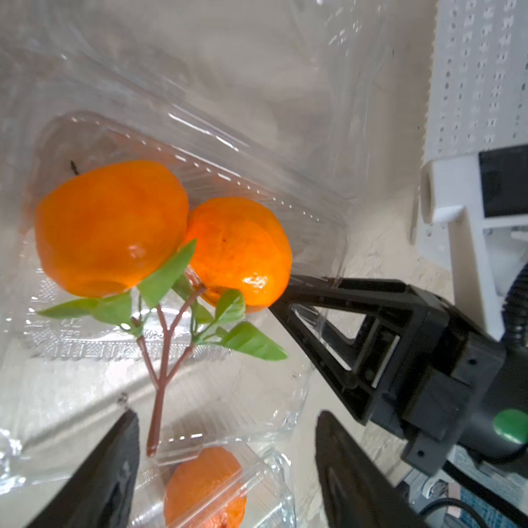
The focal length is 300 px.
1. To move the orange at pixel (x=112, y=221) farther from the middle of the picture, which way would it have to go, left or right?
left
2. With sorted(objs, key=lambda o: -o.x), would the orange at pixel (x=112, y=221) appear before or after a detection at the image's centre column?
after
